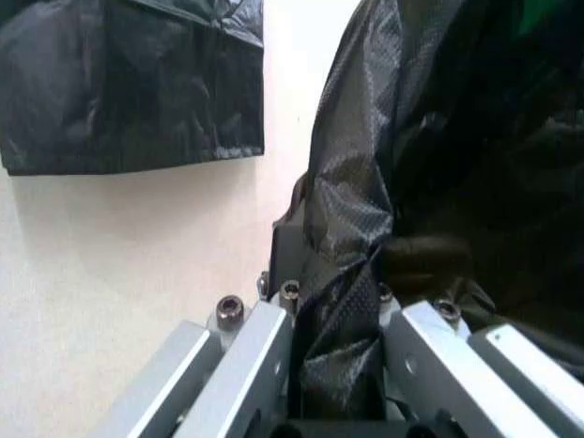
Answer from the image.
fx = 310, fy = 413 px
Q: Does the spot at (53, 411) lie beyond 0.26 m of the camera?
A: yes
Q: What's the range from the camera to the spot at (17, 82)?
A: Approximately 0.258 m.
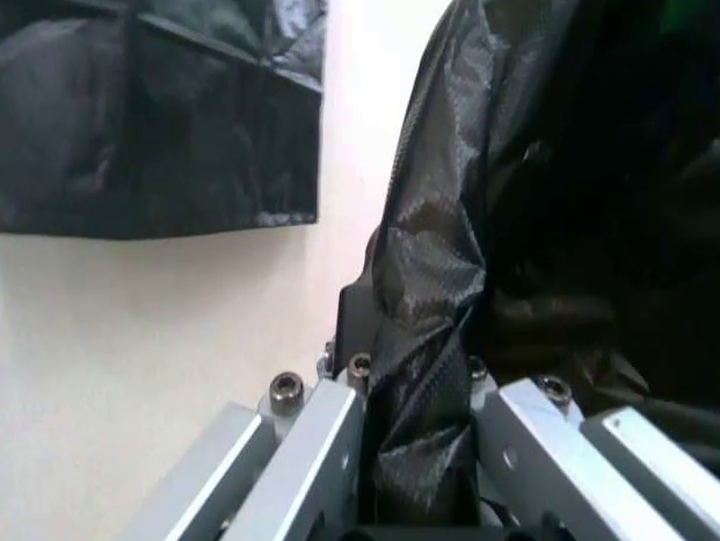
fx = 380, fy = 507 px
Q: Does the spot at (255, 202) lie beyond 0.89 m of the camera?
A: no
Q: What's the range from the camera to the spot at (232, 154)?
A: Approximately 0.338 m.
